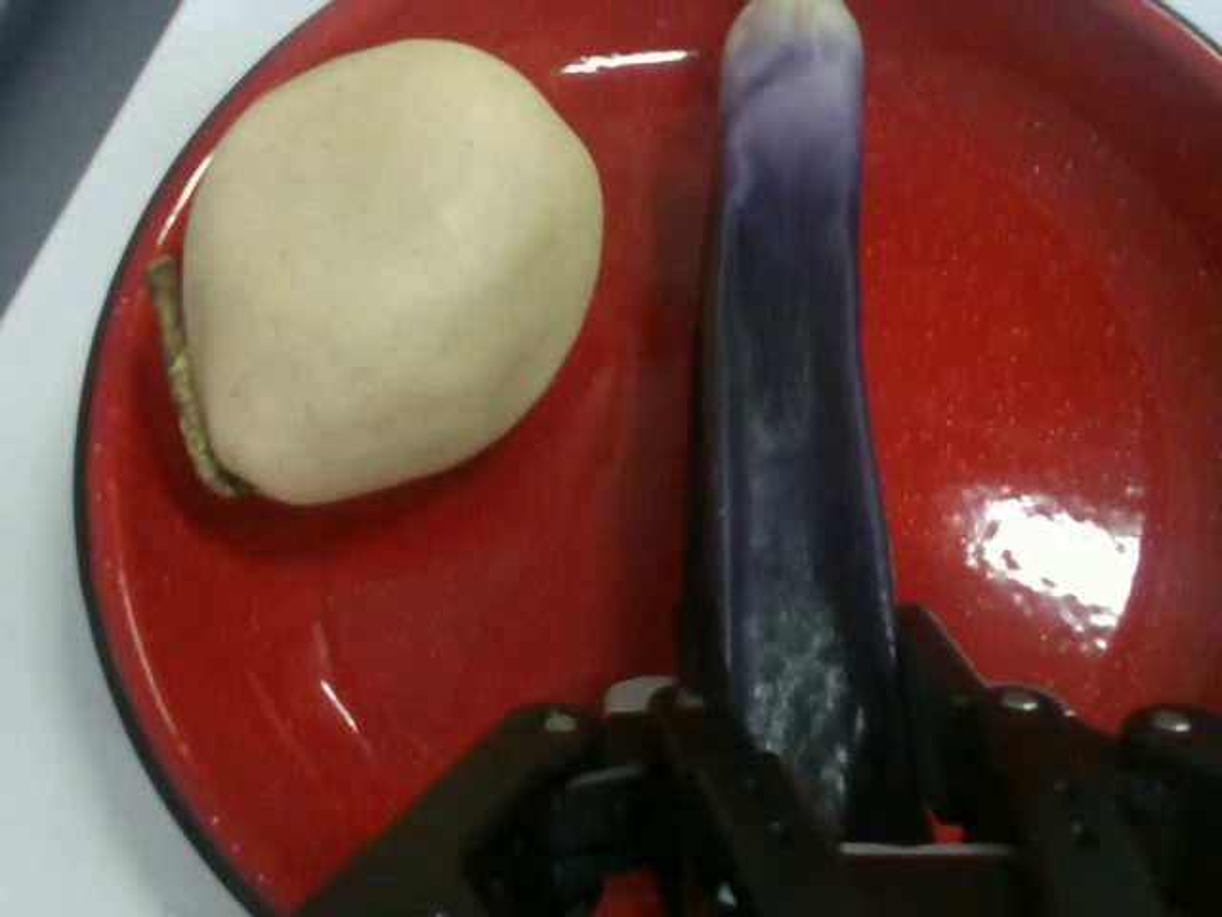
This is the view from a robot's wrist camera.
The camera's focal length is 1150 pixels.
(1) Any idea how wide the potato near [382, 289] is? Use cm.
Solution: 8.3 cm
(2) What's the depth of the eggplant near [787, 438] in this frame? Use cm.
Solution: 18.6 cm
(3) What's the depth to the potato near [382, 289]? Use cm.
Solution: 19.1 cm
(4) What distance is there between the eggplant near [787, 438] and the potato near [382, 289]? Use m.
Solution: 0.071 m
